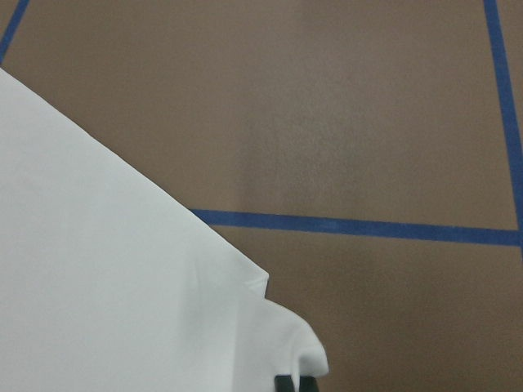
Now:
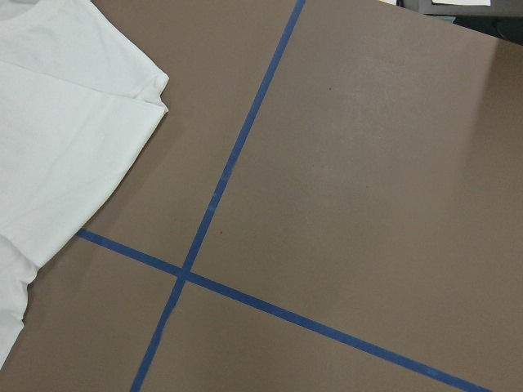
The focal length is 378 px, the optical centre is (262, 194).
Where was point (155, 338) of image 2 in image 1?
out of view
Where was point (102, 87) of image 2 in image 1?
out of view
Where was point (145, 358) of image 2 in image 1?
out of view
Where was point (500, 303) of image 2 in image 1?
[403, 104]
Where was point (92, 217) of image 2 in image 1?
out of view
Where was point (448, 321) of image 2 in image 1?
[335, 147]
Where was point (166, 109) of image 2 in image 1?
out of view
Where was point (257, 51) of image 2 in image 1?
out of view
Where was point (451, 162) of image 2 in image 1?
out of view
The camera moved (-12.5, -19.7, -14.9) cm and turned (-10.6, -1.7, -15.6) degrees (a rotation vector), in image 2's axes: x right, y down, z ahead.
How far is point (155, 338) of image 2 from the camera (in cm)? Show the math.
In image 1: out of view, so can't triangulate
Estimated depth ≈ 40.0 cm
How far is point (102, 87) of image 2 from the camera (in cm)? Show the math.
In image 1: out of view, so can't triangulate
Estimated depth ≈ 46.0 cm
